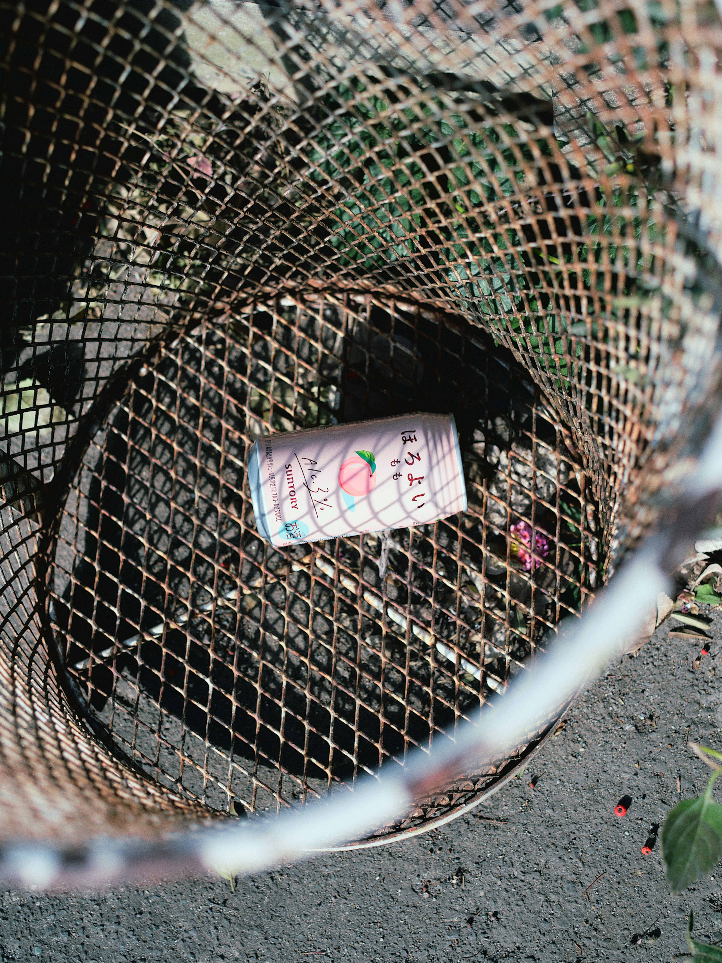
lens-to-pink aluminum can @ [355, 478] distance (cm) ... 45
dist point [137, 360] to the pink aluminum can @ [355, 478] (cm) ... 19
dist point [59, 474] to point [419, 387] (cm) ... 25
